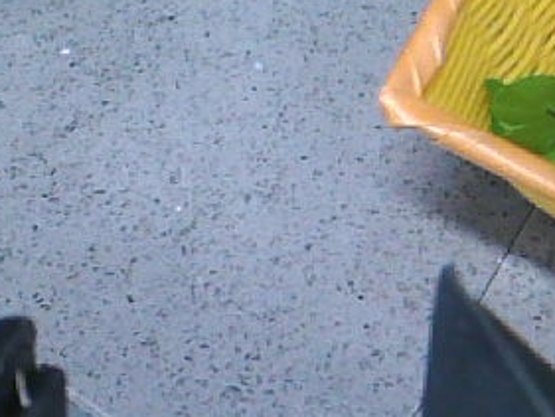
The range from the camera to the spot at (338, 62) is 0.396 m.
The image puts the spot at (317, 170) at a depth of 0.371 m.
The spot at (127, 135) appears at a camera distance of 0.377 m.
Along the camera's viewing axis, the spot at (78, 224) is 0.358 m out.
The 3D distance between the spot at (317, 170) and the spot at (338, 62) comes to 0.052 m.
